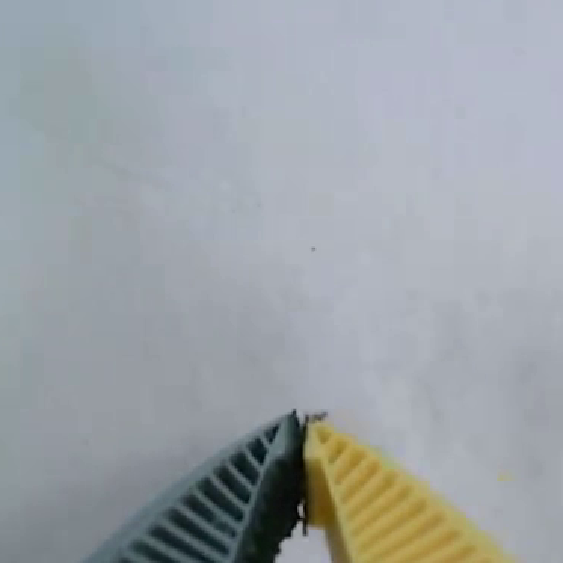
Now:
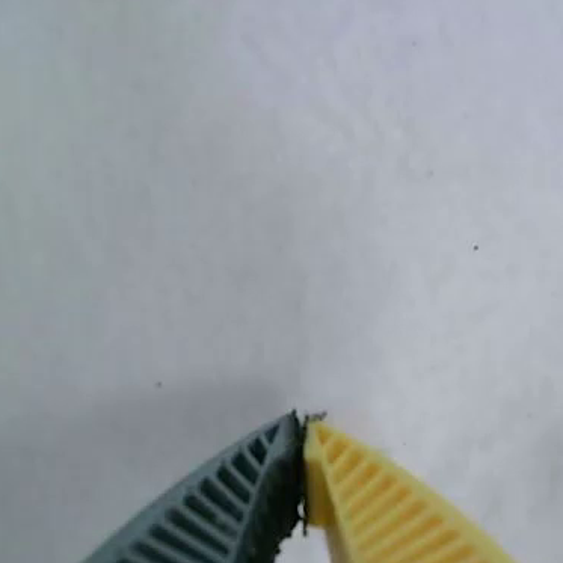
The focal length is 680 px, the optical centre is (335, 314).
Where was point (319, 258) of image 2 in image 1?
[188, 296]
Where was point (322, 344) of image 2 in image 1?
[209, 364]
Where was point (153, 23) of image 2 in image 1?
[12, 161]
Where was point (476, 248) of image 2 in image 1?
[316, 246]
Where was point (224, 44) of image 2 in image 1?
[70, 158]
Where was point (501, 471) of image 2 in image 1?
[393, 422]
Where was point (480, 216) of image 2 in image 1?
[312, 220]
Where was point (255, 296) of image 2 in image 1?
[143, 343]
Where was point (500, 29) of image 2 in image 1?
[285, 75]
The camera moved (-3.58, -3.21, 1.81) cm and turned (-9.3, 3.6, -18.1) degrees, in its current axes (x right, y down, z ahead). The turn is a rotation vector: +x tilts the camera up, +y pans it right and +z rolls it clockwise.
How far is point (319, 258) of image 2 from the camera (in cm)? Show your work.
Same point in image 1: (188, 296)
Lens distortion: small
Corrected for the turn = (188, 296) rotated by (9.3, -3.6, 18.1) degrees = (170, 131)
Shift in x = 170 - 319 = -149 px
Pixels from centre = 170 - 335 = -165 px
Depth = (focal length * move right - pixels from centre * move ahead) / shift = (680 * (-3.58) - (-165) * 1.81) / (-149) = (-2434.4 - (-298.65)) / (-149) = -2135.75 / (-149) = 14.3 cm
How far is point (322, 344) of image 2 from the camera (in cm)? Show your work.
Same point in image 1: (209, 364)
Lens distortion: small
Corrected for the turn = (209, 364) rotated by (9.3, -3.6, 18.1) degrees = (172, 206)
Shift in x = 172 - 322 = -150 px
Pixels from centre = 172 - 335 = -163 px
Depth = (focal length * move right - pixels from centre * move ahead) / shift = (680 * (-3.58) - (-163) * 1.81) / (-150) = (-2434.4 - (-295.03)) / (-150) = -2139.37 / (-150) = 14.3 cm
